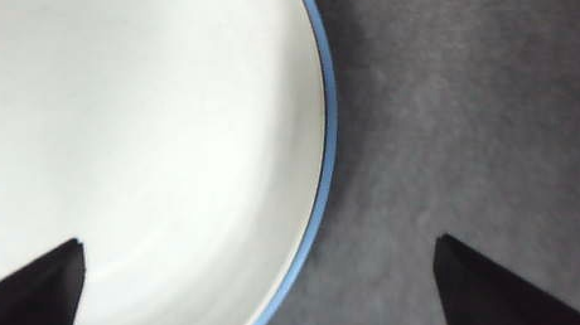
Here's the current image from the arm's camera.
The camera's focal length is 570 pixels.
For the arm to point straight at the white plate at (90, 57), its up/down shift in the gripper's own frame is 15 millimetres up.
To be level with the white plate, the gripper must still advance 109 millimetres.
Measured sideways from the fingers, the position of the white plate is 65 millimetres to the left.
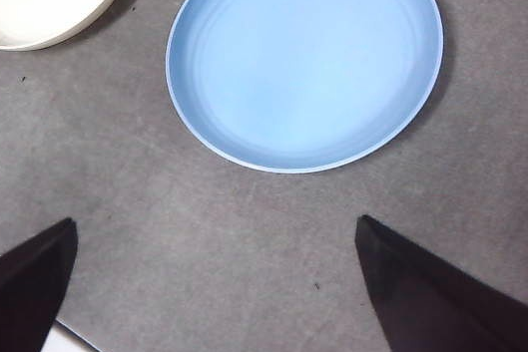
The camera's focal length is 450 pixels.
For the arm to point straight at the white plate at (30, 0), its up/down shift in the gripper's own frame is 24 millimetres up.
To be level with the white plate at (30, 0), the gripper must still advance 356 millimetres.
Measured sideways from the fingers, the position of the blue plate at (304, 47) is 69 millimetres to the right.
